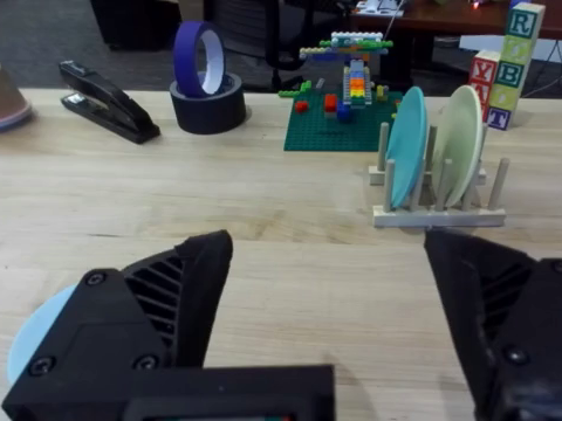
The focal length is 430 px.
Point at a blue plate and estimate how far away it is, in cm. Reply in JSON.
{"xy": [405, 151], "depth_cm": 39.6}
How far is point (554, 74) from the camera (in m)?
2.53
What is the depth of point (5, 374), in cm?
30.3
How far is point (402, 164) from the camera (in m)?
0.40
